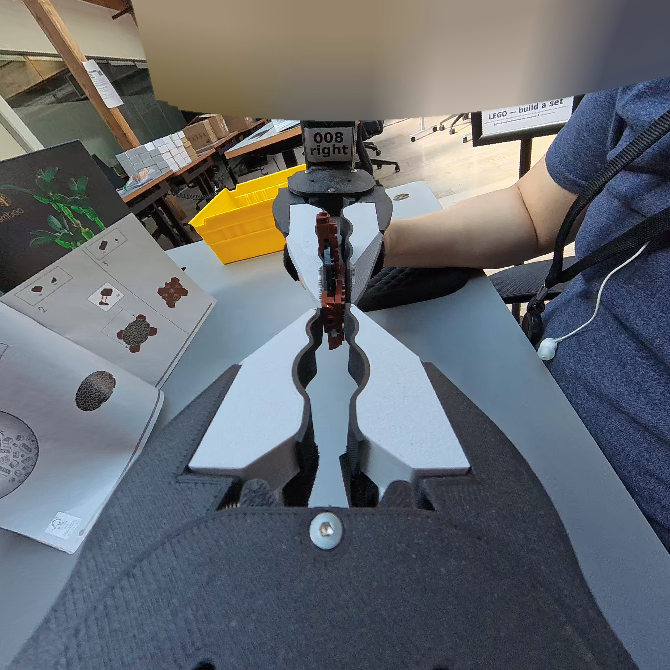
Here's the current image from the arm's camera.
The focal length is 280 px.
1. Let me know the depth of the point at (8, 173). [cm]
28.9 cm.
